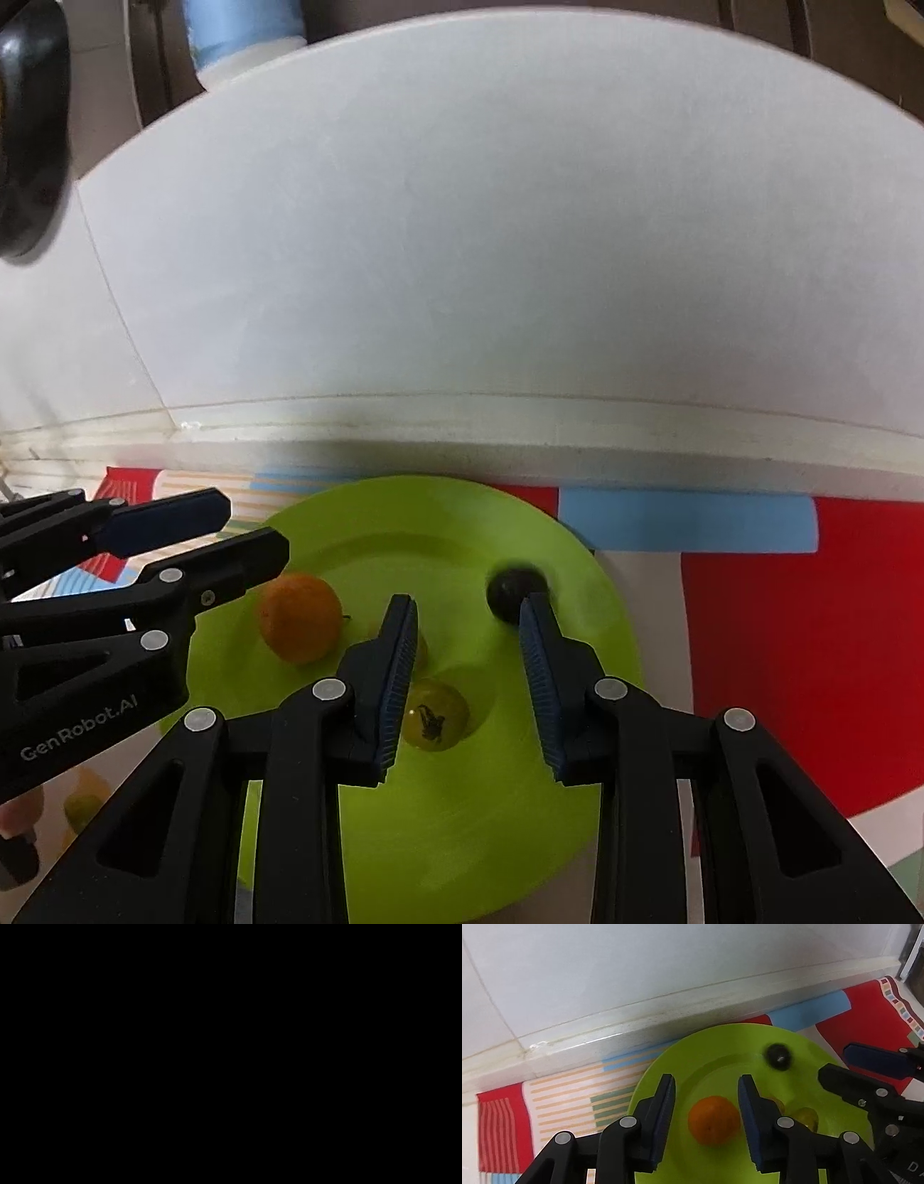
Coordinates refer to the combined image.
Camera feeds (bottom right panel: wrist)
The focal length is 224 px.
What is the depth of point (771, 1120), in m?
0.08
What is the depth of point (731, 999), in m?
0.23
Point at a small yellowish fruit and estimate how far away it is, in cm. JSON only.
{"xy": [807, 1117], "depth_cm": 15.8}
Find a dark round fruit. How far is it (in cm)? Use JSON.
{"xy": [777, 1055], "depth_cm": 21.8}
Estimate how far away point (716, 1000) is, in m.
0.23
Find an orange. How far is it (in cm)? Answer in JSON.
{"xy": [713, 1120], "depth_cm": 15.0}
